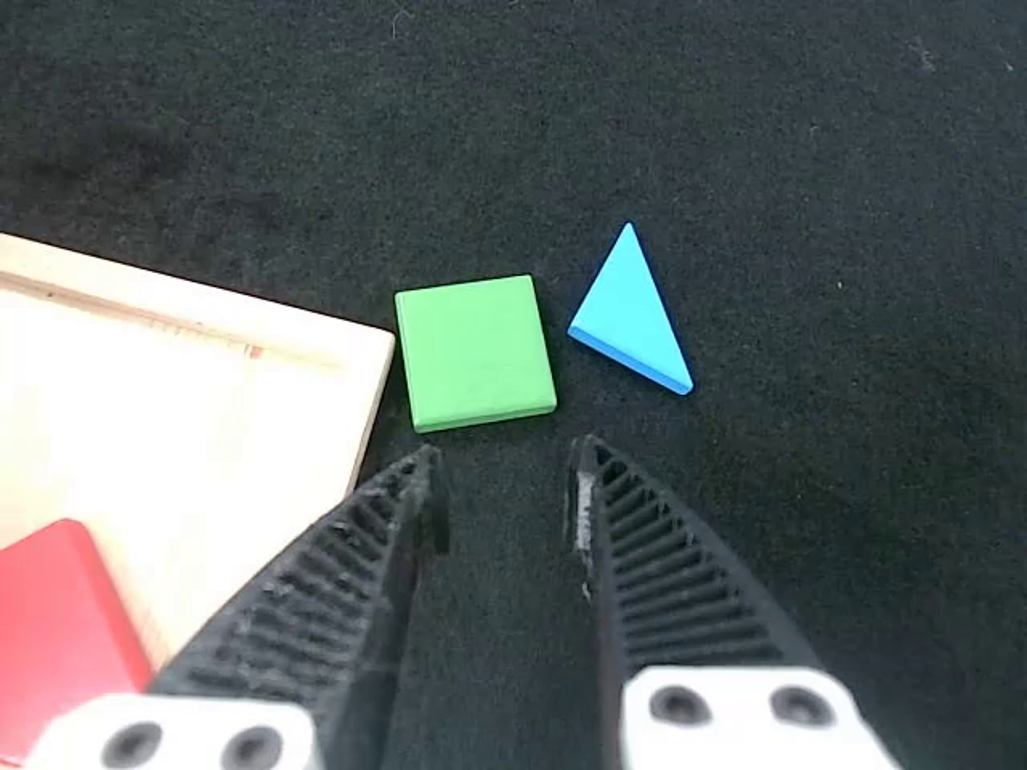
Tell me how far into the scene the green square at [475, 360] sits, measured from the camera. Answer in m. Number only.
0.179

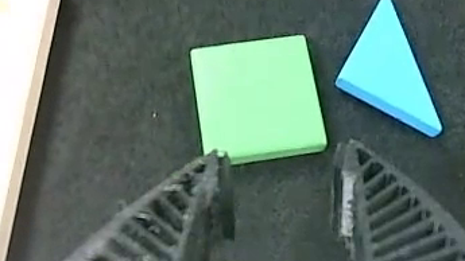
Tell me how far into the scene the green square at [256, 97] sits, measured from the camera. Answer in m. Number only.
0.179

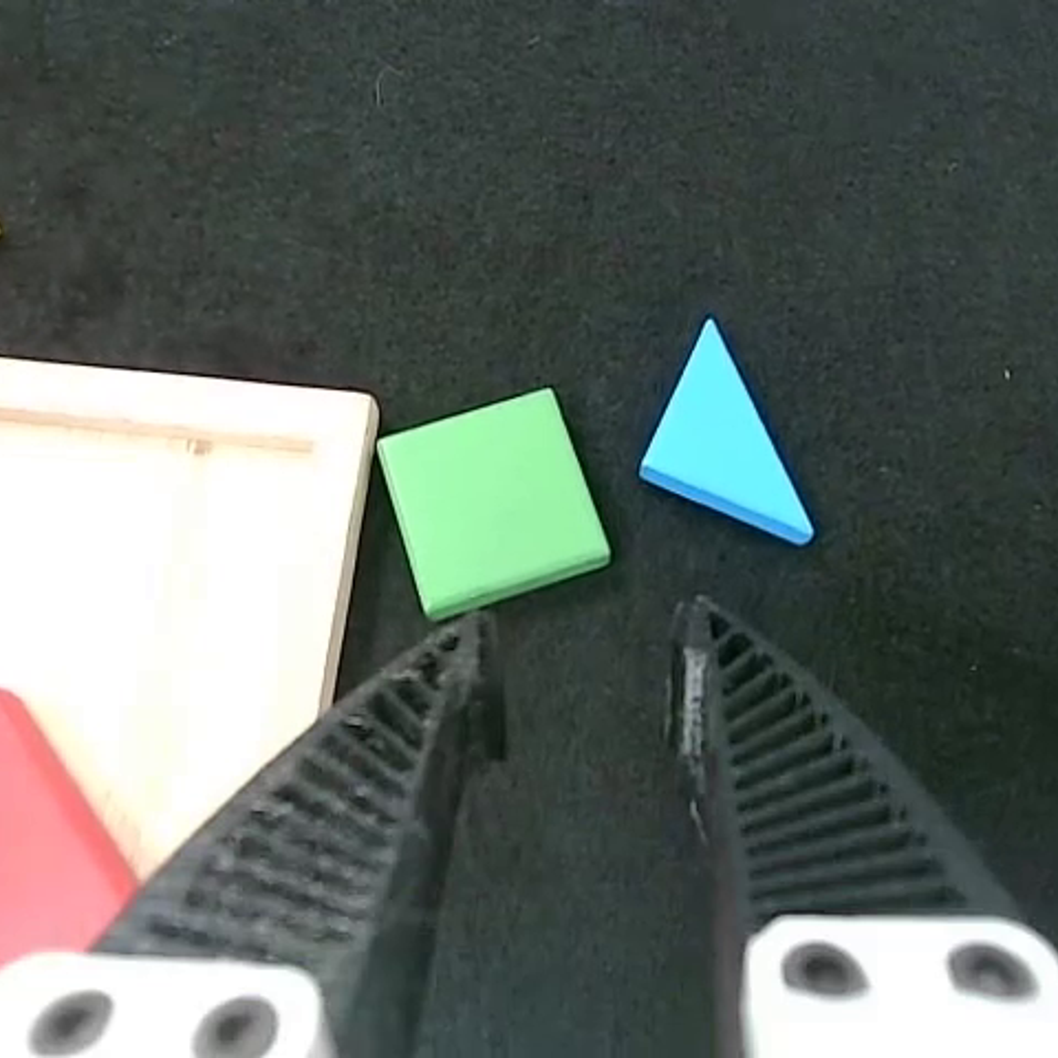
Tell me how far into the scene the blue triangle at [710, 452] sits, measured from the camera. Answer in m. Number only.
0.188

